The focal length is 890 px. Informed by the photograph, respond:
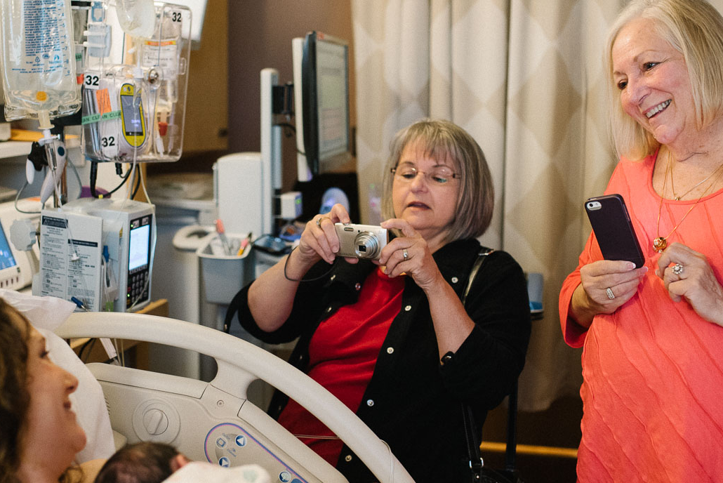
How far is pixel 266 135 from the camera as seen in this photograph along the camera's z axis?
2.64 meters

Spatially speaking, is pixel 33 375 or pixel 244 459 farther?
pixel 244 459

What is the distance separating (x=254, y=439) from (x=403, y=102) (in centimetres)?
170

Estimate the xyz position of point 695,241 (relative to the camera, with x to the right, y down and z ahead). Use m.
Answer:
(0.58, 0.00, 1.56)

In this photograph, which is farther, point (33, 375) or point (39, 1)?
point (39, 1)

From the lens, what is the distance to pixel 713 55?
1.57 metres

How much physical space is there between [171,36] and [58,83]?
32cm

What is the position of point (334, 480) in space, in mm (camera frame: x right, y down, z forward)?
(-50, 431, 1600)

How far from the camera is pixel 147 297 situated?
207 centimetres

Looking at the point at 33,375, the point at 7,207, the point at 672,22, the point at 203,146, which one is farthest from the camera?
the point at 203,146

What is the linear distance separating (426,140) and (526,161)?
3.37ft

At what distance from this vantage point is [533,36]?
2901 mm

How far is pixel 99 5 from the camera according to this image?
1901 mm

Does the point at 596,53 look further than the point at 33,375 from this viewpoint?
Yes

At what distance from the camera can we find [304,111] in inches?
102

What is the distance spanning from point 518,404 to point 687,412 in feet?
4.98

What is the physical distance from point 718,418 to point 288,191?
2.35 metres

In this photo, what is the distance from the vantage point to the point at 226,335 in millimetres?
1560

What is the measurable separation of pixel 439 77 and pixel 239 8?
114cm

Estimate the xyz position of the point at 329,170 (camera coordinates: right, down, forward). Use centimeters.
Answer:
(-11, -24, 293)

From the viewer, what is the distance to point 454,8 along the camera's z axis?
2.94 m

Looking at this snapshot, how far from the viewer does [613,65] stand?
1682mm

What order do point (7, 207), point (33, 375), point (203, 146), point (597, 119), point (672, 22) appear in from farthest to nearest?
point (203, 146)
point (597, 119)
point (7, 207)
point (672, 22)
point (33, 375)
